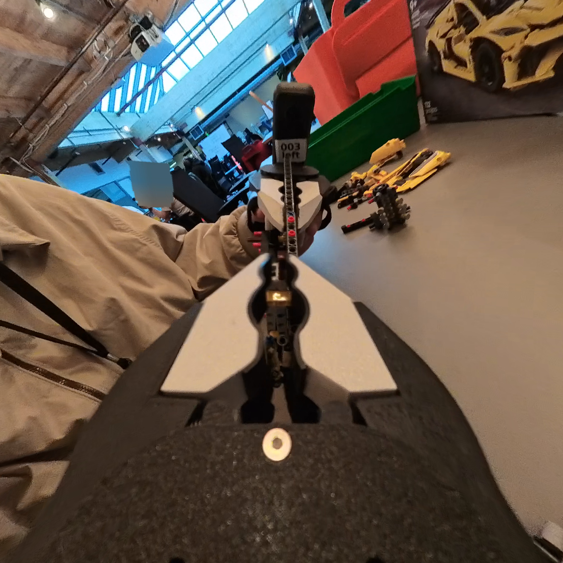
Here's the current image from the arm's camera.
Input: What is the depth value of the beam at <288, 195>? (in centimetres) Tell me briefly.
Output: The distance from the camera to the beam at <288, 195> is 22 centimetres.
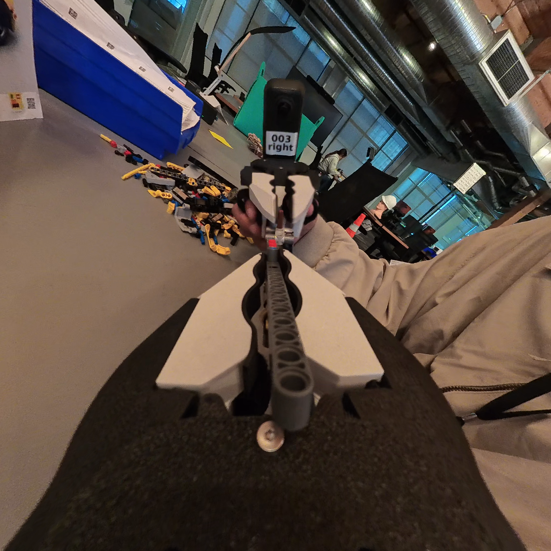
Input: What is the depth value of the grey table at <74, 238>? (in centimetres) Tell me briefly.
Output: The distance from the camera to the grey table at <74, 238> is 21 centimetres.
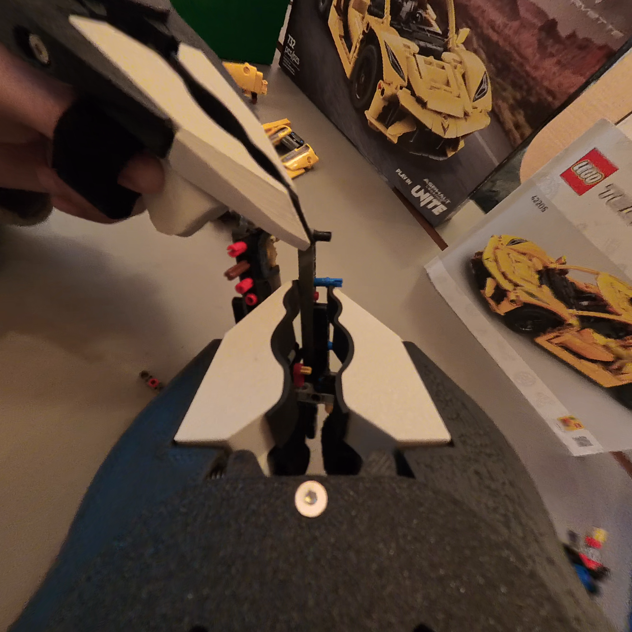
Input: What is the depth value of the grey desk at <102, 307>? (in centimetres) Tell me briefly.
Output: The distance from the camera to the grey desk at <102, 307> is 20 centimetres.
